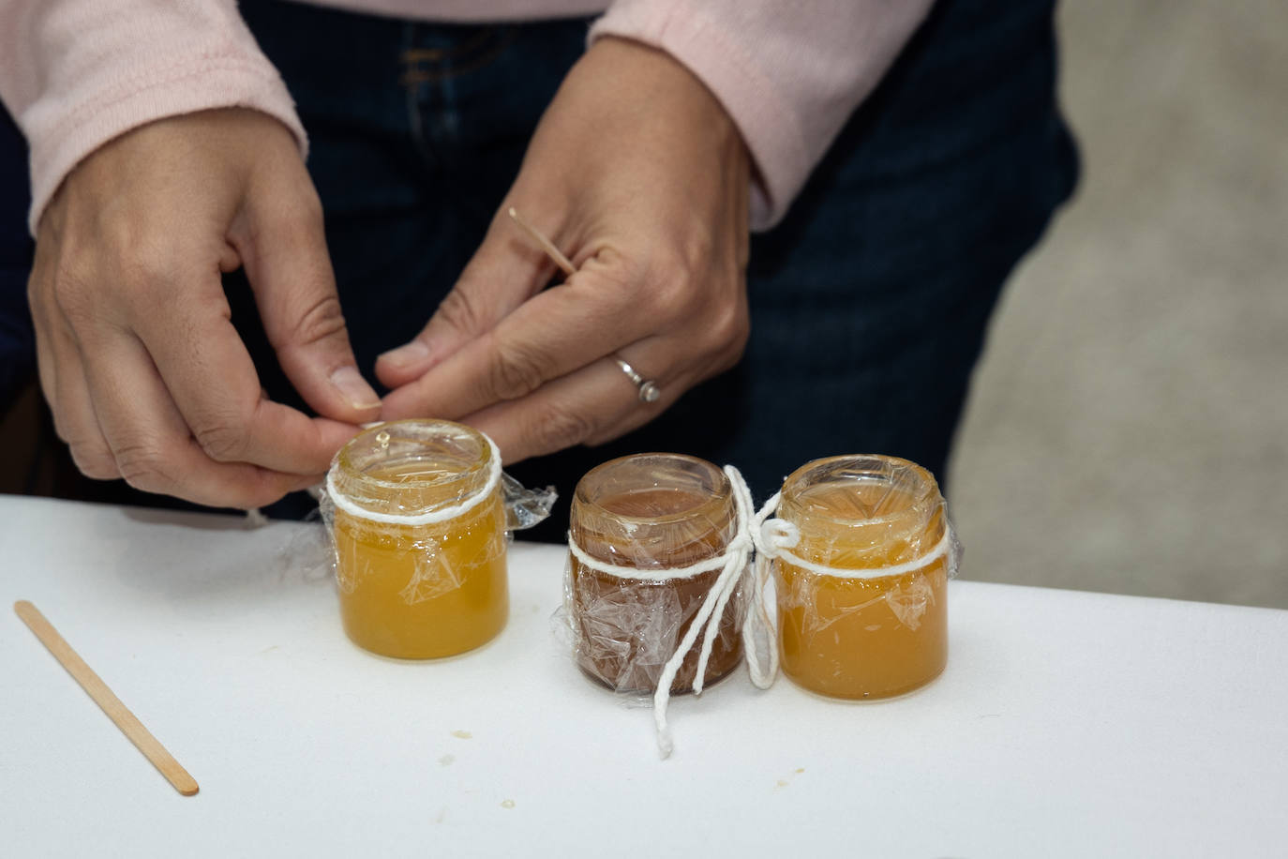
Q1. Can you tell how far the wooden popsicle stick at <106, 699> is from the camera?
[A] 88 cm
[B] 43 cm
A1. B

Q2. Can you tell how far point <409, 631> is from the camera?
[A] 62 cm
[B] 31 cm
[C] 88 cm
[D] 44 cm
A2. D

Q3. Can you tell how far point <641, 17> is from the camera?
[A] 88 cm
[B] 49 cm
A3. B

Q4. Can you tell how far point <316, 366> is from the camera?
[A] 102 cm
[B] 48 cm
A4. B

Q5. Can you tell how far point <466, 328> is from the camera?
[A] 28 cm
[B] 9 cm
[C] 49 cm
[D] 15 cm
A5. C

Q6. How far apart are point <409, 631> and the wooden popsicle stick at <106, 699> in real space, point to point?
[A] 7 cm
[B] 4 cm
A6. A

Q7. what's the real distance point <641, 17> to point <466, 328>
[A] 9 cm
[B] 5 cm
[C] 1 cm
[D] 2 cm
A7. A

